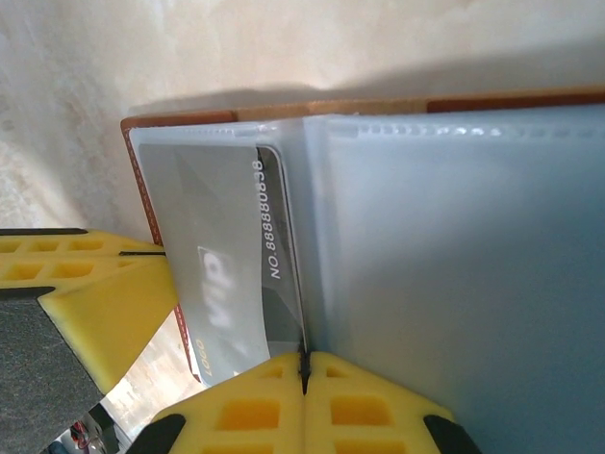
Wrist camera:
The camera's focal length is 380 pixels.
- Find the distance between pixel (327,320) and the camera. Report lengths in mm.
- Its depth is about 83 millimetres.
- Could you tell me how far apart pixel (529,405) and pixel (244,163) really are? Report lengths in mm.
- My estimate is 68 millimetres.
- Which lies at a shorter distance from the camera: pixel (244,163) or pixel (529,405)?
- The closer one is pixel (529,405).
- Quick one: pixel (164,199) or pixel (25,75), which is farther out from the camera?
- Pixel (25,75), it's more distant.
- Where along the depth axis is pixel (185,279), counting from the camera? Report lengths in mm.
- Roughly 122 millimetres from the viewpoint.
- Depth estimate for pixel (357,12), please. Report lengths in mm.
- 63 millimetres, roughly.
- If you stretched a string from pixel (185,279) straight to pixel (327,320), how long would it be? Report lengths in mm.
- Roughly 59 millimetres in a straight line.
